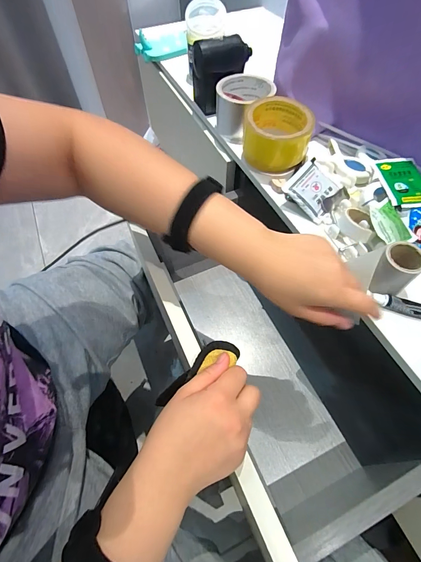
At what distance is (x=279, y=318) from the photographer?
0.537 meters

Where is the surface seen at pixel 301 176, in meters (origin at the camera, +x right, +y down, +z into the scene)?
(0.119, -0.137, 0.393)

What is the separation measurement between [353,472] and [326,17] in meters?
0.612

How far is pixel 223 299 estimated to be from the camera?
1.856ft

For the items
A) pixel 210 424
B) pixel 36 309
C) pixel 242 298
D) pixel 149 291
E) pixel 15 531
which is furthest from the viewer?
pixel 149 291

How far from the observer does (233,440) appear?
238 millimetres

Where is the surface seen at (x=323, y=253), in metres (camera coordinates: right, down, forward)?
(0.103, -0.025, 0.273)

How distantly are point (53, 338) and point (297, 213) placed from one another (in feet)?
1.305

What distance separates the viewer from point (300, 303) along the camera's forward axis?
10.97 inches

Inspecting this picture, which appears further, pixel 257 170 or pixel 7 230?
pixel 7 230

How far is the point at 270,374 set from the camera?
0.491m

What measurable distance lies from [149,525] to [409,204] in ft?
1.409

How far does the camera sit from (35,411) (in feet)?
0.956

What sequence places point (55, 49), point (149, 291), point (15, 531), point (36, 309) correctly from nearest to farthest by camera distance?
point (15, 531) < point (36, 309) < point (149, 291) < point (55, 49)

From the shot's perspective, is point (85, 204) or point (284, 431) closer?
point (284, 431)

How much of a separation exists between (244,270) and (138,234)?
19.3 cm

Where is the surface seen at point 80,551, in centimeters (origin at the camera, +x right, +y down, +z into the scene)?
(-9.4, 19.4, 21.5)

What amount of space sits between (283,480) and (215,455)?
248 millimetres

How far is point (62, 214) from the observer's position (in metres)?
1.025

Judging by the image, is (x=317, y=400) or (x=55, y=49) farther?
(x=55, y=49)

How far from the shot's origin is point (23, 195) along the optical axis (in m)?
0.274

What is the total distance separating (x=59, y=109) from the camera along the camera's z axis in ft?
0.893

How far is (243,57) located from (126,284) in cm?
42.8
